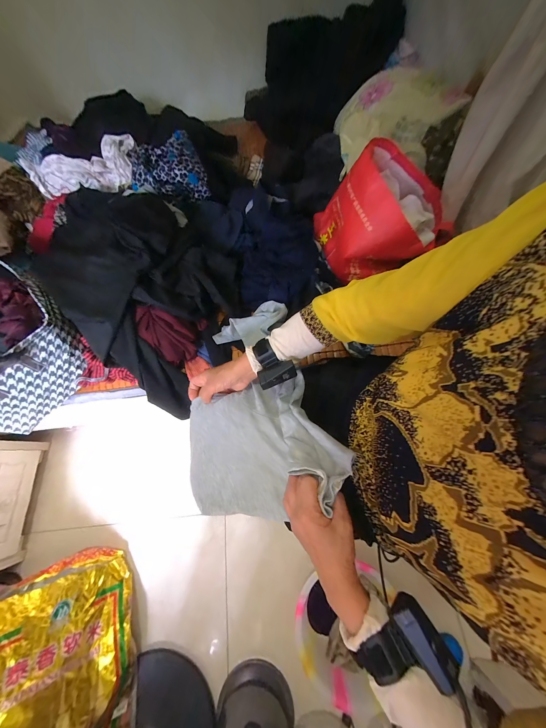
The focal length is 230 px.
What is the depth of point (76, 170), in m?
0.698
